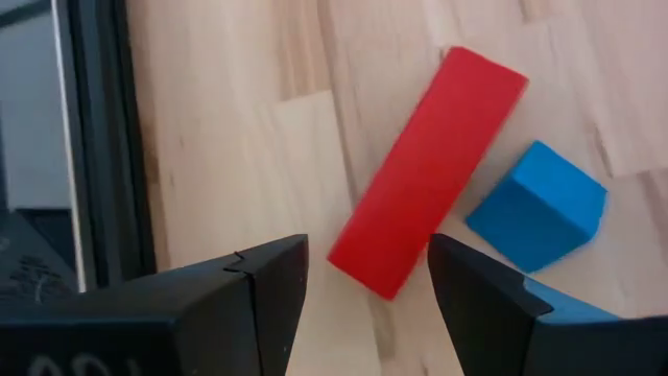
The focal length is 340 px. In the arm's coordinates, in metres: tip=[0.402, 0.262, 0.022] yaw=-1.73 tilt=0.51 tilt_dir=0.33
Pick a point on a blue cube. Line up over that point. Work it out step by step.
Blue cube: pixel (538, 209)
Going straight down, the gripper lands at: (372, 248)
Error right in the image ~ 0.053 m
Error up in the image ~ 0.013 m
Image right, in the arm's axes = (cos(yaw), sin(yaw)) = (cos(-1.73), sin(-1.73)) = (-0.159, -0.987)
Image up, in the arm's axes = (-sin(yaw), cos(yaw)) = (0.987, -0.159)
Move = error right * image right + error up * image up = 0.053 * (-0.159, -0.987) + 0.013 * (0.987, -0.159) = (0.004, -0.054) m
New position = tip + move = (0.402, 0.262) + (0.004, -0.054) = (0.406, 0.208) m
Length of the move = sqrt(0.004**2 + (-0.054)**2) = 0.054 m
Lined up before the move (within 0.02 m)? 0.054 >= 0.02, so no
